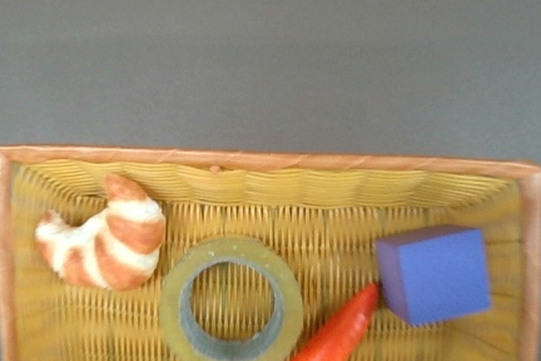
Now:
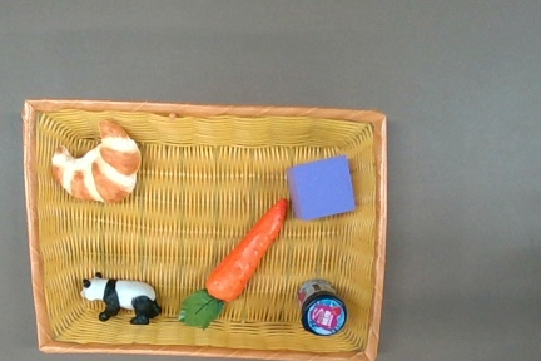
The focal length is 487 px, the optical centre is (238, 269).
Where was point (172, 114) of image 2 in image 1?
[214, 167]
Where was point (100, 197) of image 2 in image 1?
[107, 285]
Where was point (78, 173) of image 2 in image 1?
[74, 251]
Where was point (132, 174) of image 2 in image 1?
[152, 252]
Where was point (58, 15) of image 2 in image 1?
[46, 19]
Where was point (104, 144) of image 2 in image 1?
[112, 210]
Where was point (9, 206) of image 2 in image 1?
out of view
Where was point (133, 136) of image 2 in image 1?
[154, 194]
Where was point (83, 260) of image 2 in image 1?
out of view
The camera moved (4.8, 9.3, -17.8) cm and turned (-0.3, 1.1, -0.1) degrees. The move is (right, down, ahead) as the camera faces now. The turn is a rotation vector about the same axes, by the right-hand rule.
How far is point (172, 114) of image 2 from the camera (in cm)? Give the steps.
Same point in image 1: (214, 167)
Lens distortion: small
With the camera's turn undone = (214, 167) rotated by (0.3, -1.1, 0.1) degrees = (205, 164)
Parallax in y = 164 - 114 = 50 px
Pixels from centre = 164 - 269 = -105 px
Depth = (focal length × move down - pixels from centre × move ahead) / parallax = (487 × 9.3 - (-105) × (-17.8)) / 50 = (4529.1 - 1869) / 50 = 2660.1 / 50 = 53.2 cm
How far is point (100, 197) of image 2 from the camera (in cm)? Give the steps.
Same point in image 1: (107, 285)
Lens distortion: small
With the camera's turn undone = (107, 285) rotated by (0.3, -1.1, 0.1) degrees = (97, 282)
Parallax in y = 282 - 197 = 85 px
Pixels from centre = 282 - 269 = 13 px
Depth = (focal length × move down - pixels from centre × move ahead) / parallax = (487 × 9.3 - 13 × (-17.8)) / 85 = (4529.1 - (-231.4)) / 85 = 4760.5 / 85 = 56.0 cm
